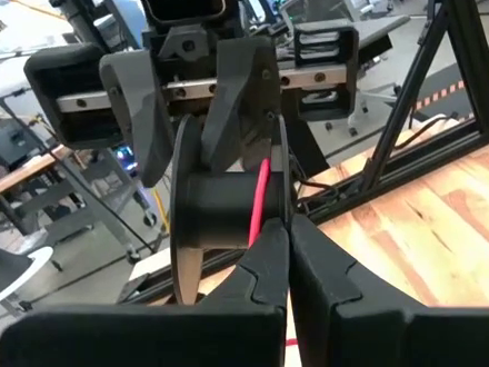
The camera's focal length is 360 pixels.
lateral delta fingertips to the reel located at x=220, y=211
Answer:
About 2.2 centimeters to the left.
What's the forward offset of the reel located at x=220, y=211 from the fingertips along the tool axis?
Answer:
Still 1.2 centimeters.
